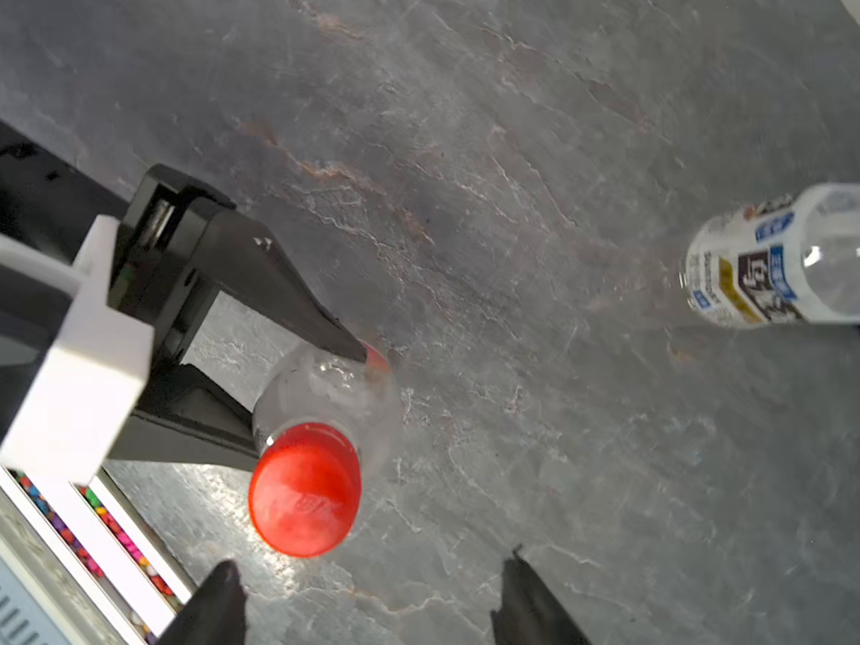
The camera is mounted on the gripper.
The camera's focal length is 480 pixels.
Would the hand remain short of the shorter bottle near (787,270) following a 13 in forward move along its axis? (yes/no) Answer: No
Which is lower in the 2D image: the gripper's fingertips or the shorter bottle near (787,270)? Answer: The gripper's fingertips
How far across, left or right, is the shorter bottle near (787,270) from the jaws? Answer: 7.6 in right
